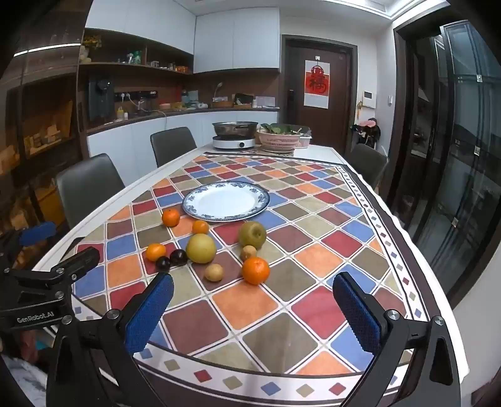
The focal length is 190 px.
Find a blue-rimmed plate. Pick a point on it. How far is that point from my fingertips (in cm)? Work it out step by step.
Where the fingertips would meet: at (255, 268), depth ≈ 12.9 cm
Blue-rimmed plate: at (227, 201), depth ≈ 48.3 cm
Ahead = object depth - fingertip depth = 48.3 - 12.9 = 35.4 cm
Right of the fingertips ≈ -6.7 cm
Down from the fingertips ≈ -7.2 cm
Total distance = √(ahead² + right² + down²) = √(35.4² + (-6.7)² + (-7.2)²) = 36.7 cm
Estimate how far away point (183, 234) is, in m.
0.367
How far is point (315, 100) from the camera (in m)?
2.096
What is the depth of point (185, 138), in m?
1.147
